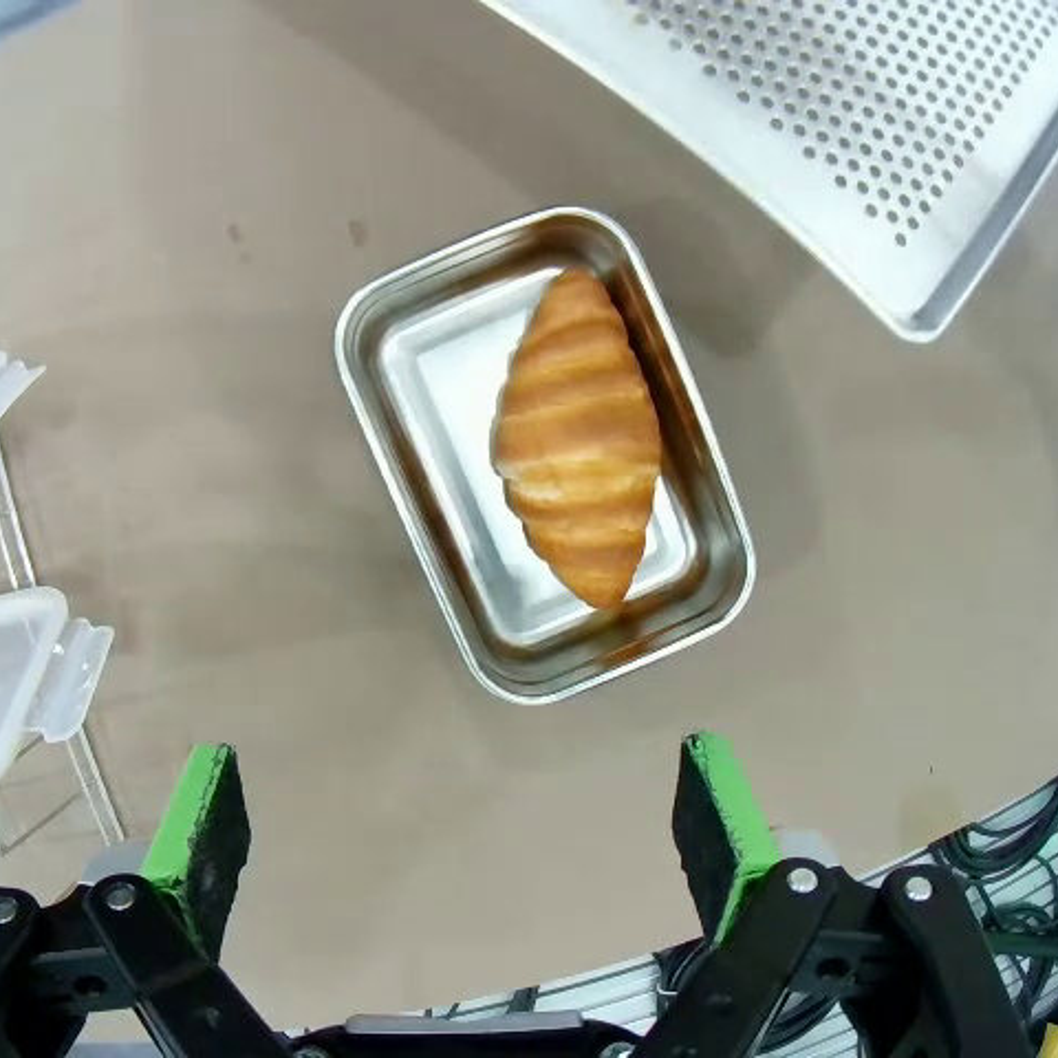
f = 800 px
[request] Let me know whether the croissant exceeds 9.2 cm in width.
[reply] no
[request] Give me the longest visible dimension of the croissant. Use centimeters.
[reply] about 12.4 cm
